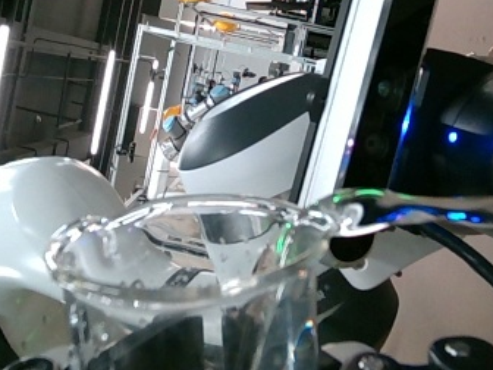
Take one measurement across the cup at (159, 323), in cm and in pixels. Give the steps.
Real span ≈ 4.5 cm
Endpoints: (69, 323), (314, 323)
Apparent span = 314 − 69 = 245 px
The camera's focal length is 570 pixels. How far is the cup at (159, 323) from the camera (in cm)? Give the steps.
Depth = focal length × real span ÷ apparent span = 570 × 4.5 ÷ 245 = 10.5 cm
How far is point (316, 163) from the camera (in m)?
0.234
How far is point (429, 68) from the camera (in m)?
0.225
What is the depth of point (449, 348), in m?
0.105
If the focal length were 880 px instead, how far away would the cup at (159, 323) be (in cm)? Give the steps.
Depth = focal length × real span ÷ apparent span = 880 × 4.5 ÷ 245 = 16.2 cm
